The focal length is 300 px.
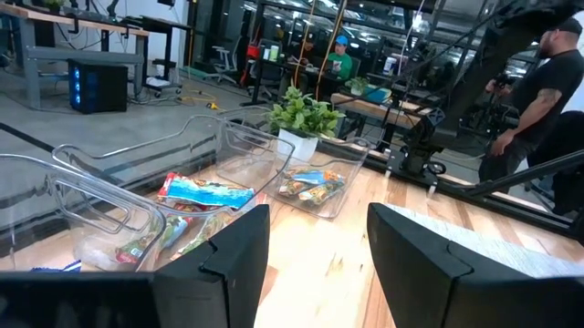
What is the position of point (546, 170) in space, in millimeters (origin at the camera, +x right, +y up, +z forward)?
(538, -9, 624)

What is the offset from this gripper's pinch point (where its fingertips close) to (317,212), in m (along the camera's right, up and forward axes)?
(0.027, -0.056, 0.374)

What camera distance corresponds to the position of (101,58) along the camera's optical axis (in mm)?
3356

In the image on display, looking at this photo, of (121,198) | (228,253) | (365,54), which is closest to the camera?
(228,253)

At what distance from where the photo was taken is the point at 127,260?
0.286m

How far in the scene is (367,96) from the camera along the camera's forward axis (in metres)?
2.383

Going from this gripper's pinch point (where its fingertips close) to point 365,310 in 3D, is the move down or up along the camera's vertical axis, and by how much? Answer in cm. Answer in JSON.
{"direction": "down", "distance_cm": 13.6}

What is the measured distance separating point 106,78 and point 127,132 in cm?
83.5

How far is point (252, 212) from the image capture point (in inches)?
3.81

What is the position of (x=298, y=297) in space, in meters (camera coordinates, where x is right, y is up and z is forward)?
(0.005, -0.139, 0.313)

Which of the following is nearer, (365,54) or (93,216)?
(93,216)

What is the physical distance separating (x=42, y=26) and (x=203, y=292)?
14.331 ft

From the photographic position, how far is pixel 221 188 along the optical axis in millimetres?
405

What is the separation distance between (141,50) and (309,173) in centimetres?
408.2

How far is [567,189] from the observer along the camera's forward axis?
2042mm

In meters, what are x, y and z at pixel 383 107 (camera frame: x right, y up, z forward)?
(0.634, 0.423, 2.091)

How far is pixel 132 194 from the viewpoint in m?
0.222

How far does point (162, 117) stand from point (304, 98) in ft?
11.296

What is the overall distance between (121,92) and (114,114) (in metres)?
0.304

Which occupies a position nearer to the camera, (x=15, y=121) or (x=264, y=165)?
(x=264, y=165)

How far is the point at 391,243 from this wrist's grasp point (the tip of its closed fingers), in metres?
0.030

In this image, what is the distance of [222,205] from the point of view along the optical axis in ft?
1.245

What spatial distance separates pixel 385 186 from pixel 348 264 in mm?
331

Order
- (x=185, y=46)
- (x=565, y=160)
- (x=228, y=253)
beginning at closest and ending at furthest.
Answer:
(x=228, y=253)
(x=565, y=160)
(x=185, y=46)

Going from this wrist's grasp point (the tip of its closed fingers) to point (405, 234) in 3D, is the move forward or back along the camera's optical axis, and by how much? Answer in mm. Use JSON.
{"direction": "back", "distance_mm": 31}

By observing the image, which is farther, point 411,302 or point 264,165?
point 264,165

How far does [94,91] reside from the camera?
3239 millimetres
